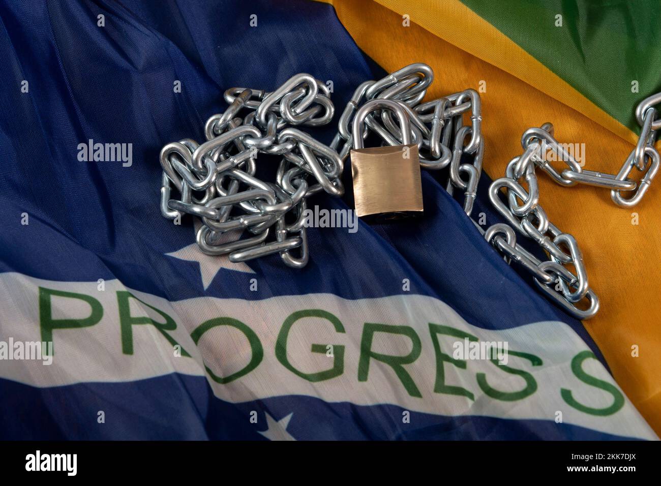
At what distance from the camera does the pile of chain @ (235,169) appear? I'd estimate 47.7 cm.
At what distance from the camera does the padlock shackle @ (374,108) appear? I'd estimate 48.3 cm.
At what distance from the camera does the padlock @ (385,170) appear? I'd estimate 46.3 cm.
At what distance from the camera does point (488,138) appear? I'd estimate 51.7 cm.
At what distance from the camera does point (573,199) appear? I'd estimate 50.3 cm.
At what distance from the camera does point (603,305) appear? I'd estimate 48.0 cm.
